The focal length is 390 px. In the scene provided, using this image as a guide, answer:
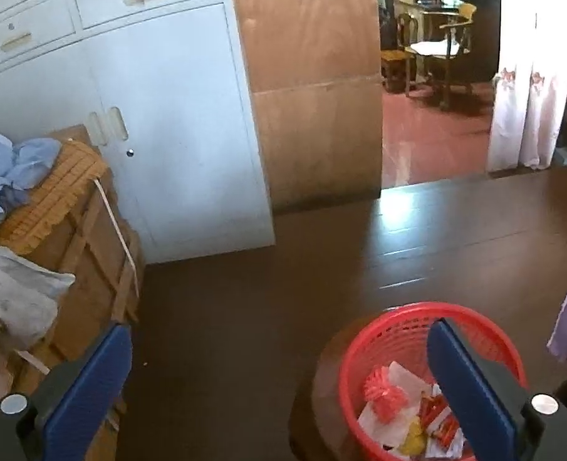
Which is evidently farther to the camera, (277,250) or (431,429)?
(277,250)

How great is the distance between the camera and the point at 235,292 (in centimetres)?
129.2

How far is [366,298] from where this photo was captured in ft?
4.015

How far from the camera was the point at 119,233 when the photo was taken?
1.162 meters

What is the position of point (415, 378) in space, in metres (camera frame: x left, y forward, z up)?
(-0.183, 0.487, -0.205)

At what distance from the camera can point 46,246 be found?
73.8 cm

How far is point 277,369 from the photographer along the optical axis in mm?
1047

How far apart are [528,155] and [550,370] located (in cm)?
128.6

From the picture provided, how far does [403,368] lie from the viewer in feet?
1.627

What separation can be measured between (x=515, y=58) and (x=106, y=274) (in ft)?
6.179

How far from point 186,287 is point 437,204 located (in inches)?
42.56

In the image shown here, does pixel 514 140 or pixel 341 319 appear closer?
pixel 341 319

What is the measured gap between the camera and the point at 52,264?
2.472 feet

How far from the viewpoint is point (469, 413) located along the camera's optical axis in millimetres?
88

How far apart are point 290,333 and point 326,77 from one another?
38.48 inches

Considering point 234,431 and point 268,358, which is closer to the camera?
point 234,431

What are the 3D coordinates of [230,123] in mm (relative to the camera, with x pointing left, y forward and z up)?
(159, 1120, 319)

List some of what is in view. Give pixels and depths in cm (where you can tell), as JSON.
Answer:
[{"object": "doorway", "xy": [436, 98], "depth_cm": 273.9}, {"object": "white cabinet", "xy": [104, 67], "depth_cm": 92.9}, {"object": "round dark wooden stool", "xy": [311, 436], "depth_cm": 55.7}, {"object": "red mesh basket", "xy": [354, 380]}]
